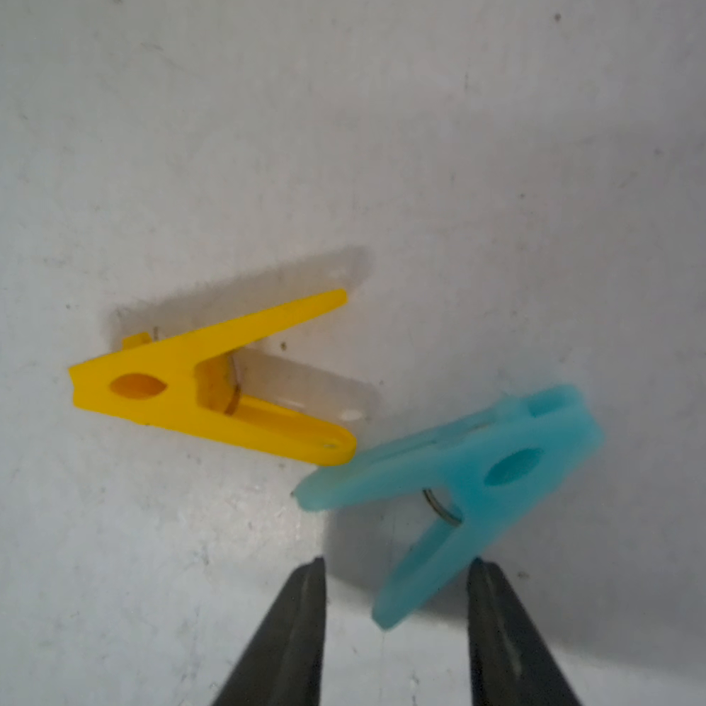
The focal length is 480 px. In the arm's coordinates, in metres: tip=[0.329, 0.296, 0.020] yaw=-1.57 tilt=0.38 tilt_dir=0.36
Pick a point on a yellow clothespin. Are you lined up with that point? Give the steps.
Yellow clothespin: pixel (212, 387)
Where the gripper would land: (405, 580)
Error right in the picture ≈ -0.037 m
Error up in the picture ≈ 0.039 m
Picture right, in the arm's axes = (cos(yaw), sin(yaw)) = (cos(-1.57), sin(-1.57)) = (0.001, -1.000)
Picture up, in the arm's axes = (-sin(yaw), cos(yaw)) = (1.000, 0.001)
Move = error right × picture right + error up × picture up = -0.037 × (0.001, -1.000) + 0.039 × (1.000, 0.001) = (0.039, 0.037) m
Goal = tip + move = (0.329, 0.296) + (0.039, 0.037) = (0.368, 0.333) m
Length of the move = √(0.039² + 0.037²) = 0.054 m
Lined up (within 0.02 m)? 0.054 ≥ 0.02, so no
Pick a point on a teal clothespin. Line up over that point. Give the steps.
Teal clothespin: pixel (471, 482)
Where the gripper would land: (405, 580)
Error right in the picture ≈ 0.013 m
Error up in the picture ≈ 0.023 m
Picture right, in the arm's axes = (cos(yaw), sin(yaw)) = (cos(-1.57), sin(-1.57)) = (0.001, -1.000)
Picture up, in the arm's axes = (-sin(yaw), cos(yaw)) = (1.000, 0.001)
Move = error right × picture right + error up × picture up = 0.013 × (0.001, -1.000) + 0.023 × (1.000, 0.001) = (0.023, -0.013) m
Goal = tip + move = (0.329, 0.296) + (0.023, -0.013) = (0.352, 0.283) m
Length of the move = √(0.023² + (-0.013)²) = 0.026 m
Lined up before the move (within 0.02 m)? 0.026 ≥ 0.02, so no
